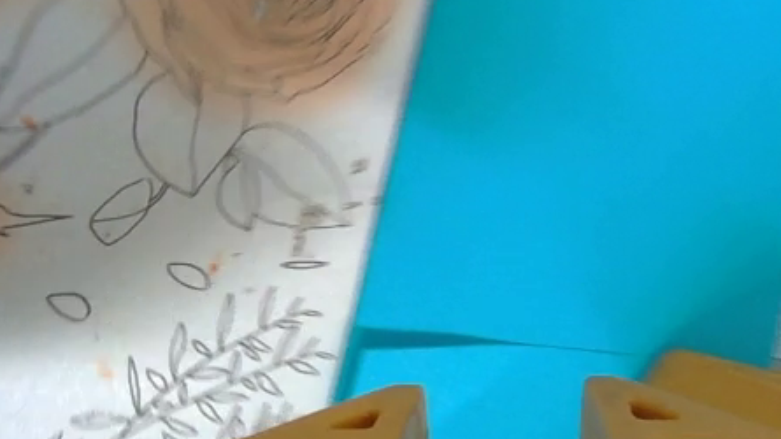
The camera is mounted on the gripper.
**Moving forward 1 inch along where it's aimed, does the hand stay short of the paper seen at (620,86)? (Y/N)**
Y

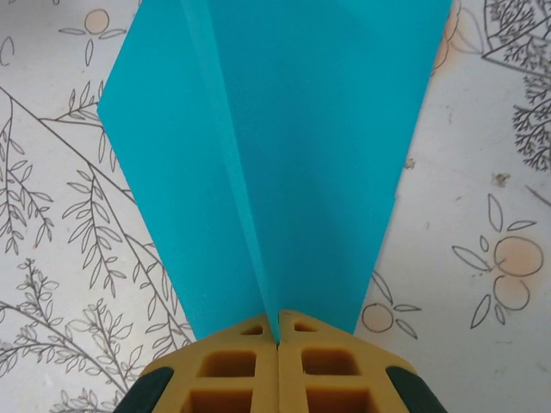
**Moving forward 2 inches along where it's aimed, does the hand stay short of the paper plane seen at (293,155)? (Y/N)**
N

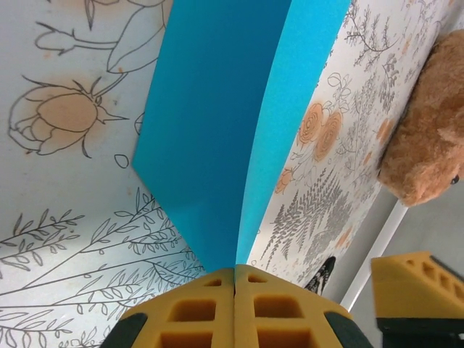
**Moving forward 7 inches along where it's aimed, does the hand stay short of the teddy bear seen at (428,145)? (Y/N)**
Y

